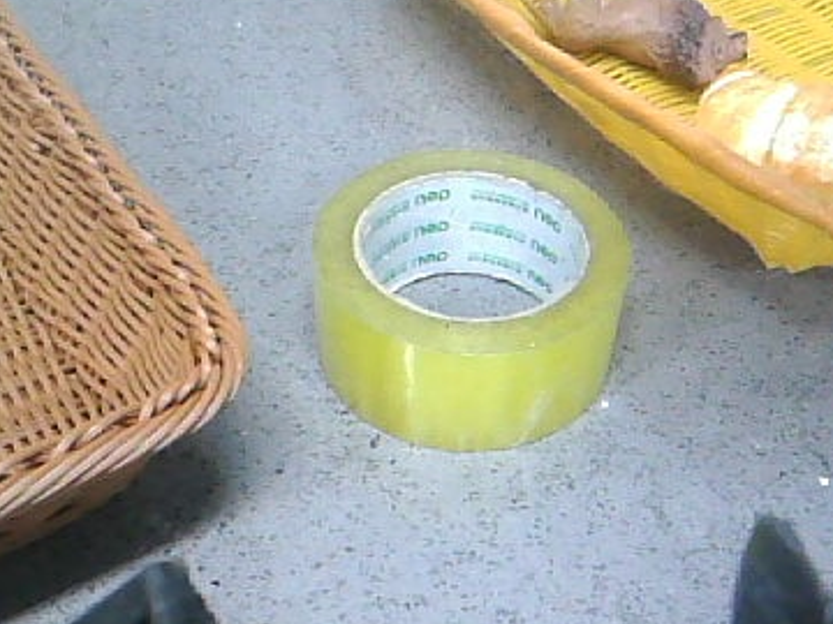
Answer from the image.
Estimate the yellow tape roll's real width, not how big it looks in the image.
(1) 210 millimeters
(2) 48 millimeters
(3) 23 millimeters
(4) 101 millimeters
4
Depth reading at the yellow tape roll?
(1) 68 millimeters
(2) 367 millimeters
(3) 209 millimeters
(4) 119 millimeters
2
